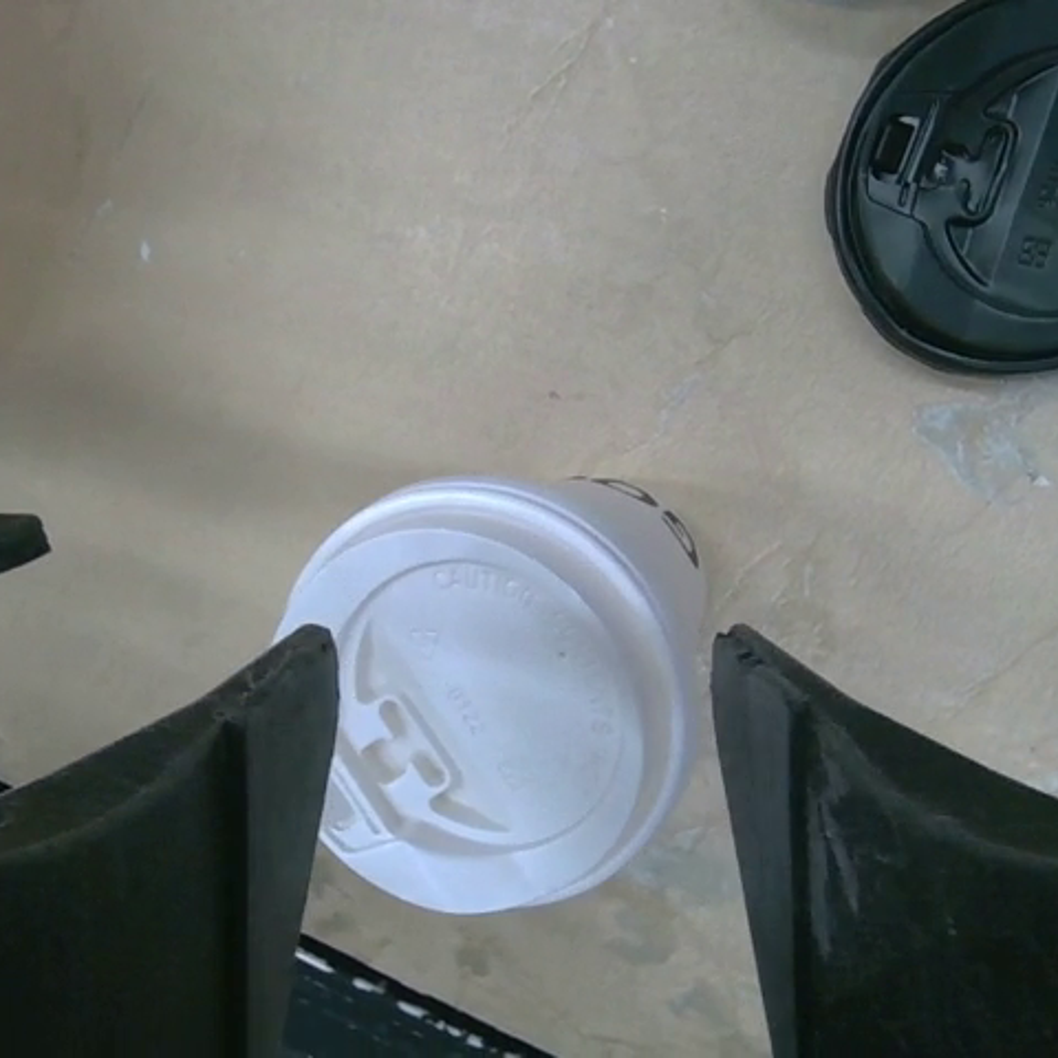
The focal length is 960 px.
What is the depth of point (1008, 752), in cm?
26.7
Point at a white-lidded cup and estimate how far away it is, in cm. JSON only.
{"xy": [505, 594], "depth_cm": 17.7}
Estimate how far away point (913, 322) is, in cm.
23.4
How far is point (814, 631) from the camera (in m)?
0.278
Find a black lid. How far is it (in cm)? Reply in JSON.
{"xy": [1039, 181], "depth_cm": 21.9}
